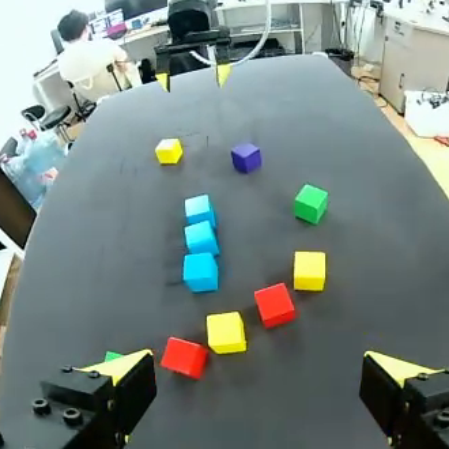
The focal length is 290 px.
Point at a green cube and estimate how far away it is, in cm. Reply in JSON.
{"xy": [312, 200], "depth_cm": 32.6}
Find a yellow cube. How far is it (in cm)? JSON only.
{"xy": [226, 339], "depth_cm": 24.6}
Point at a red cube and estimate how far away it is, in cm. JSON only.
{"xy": [275, 305], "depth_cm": 26.1}
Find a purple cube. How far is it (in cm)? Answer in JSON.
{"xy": [245, 155], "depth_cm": 38.4}
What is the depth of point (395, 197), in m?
0.355
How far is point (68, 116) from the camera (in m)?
2.010
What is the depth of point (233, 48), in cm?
224.6
